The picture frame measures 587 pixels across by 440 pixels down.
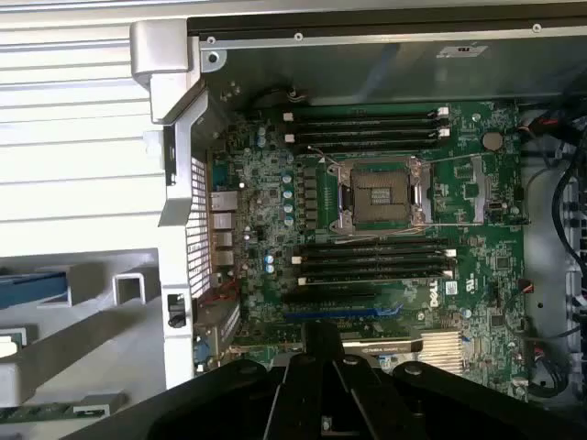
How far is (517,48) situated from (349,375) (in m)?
0.249

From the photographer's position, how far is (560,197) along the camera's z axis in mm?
355

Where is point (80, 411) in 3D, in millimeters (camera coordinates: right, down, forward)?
(-211, 185, 353)

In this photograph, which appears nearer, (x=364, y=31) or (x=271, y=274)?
(x=364, y=31)

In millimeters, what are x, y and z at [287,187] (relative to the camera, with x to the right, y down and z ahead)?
(-5, -36, 358)

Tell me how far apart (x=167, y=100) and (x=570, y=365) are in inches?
17.16

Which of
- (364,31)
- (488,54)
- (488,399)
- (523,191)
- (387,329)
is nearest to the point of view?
(488,399)

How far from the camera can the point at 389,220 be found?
14.03 inches

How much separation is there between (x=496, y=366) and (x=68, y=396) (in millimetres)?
444

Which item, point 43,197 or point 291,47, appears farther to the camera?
point 43,197

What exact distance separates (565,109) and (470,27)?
22.2 centimetres

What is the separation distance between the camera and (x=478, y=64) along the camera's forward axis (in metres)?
0.270

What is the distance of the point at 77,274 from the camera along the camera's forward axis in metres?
0.348

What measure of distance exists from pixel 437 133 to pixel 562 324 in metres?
0.235

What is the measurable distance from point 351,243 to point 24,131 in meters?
0.360

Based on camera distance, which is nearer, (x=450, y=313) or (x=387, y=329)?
(x=387, y=329)

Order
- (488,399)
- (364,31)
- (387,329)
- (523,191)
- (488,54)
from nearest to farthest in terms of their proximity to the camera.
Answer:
(488,399)
(364,31)
(488,54)
(387,329)
(523,191)

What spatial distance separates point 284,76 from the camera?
0.273 meters

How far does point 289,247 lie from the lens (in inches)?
14.06

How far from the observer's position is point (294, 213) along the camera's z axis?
0.358 meters

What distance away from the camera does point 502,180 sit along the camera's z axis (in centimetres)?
35.9

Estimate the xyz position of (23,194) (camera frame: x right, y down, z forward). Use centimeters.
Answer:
(-28.4, -3.1, 37.6)

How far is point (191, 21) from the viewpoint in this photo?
205mm
